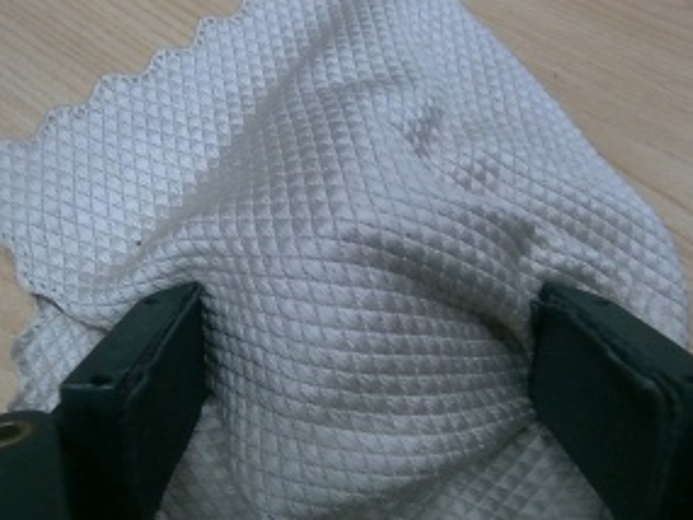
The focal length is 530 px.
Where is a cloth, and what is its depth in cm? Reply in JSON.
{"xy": [334, 166], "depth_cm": 8.0}
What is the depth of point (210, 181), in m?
0.100
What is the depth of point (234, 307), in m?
0.080
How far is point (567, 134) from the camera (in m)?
0.101
